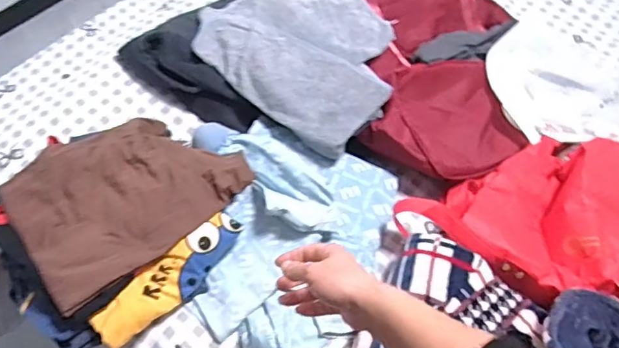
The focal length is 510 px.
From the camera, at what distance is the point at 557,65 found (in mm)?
935

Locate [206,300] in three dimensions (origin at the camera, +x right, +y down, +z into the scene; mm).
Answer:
(-149, 182, 729)

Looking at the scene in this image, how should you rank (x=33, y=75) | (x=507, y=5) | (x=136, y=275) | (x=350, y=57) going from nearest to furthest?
(x=136, y=275) → (x=350, y=57) → (x=33, y=75) → (x=507, y=5)

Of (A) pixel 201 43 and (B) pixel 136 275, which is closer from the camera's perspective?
(B) pixel 136 275

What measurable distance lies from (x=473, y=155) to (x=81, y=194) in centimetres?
60.0

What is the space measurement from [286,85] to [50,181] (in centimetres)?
37.6

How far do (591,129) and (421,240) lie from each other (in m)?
0.37

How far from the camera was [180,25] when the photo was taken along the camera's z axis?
884mm

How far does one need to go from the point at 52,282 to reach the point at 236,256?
0.25 meters

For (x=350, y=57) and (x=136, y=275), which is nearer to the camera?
(x=136, y=275)

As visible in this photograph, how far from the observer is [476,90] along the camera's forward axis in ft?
2.93

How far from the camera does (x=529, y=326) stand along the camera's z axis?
2.266 ft

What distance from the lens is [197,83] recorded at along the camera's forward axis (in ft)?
2.81

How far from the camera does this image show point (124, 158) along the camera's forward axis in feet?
2.39

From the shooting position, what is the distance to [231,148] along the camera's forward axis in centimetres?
76.7

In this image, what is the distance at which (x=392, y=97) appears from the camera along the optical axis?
81.6cm

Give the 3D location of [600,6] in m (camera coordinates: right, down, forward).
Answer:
(0.630, -0.366, 1.155)

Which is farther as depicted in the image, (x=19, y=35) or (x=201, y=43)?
(x=19, y=35)

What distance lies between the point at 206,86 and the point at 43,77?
319mm

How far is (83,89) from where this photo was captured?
0.88 meters

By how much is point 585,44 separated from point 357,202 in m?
0.67

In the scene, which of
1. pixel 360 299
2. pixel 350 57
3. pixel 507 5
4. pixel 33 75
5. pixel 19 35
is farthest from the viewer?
pixel 19 35

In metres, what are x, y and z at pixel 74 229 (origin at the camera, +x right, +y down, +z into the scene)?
(-0.324, 0.077, 0.681)
